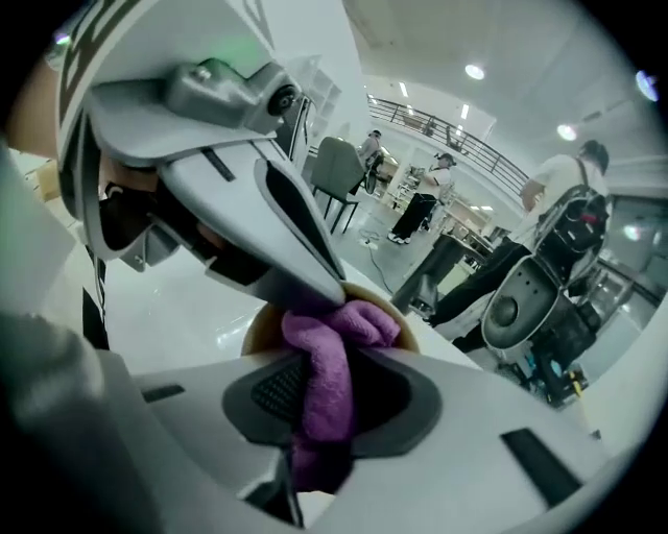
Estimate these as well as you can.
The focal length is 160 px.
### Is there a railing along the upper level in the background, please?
Yes, there is.

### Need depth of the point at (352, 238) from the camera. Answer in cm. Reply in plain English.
Depth: 159.4 centimetres.

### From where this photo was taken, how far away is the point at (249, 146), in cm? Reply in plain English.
The point at (249, 146) sits about 6.8 centimetres away.

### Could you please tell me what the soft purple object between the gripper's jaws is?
It is a piece of purple cloth.

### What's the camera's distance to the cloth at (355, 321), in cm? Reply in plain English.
The cloth at (355, 321) sits about 7.4 centimetres away.

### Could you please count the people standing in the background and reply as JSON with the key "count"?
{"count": 3}

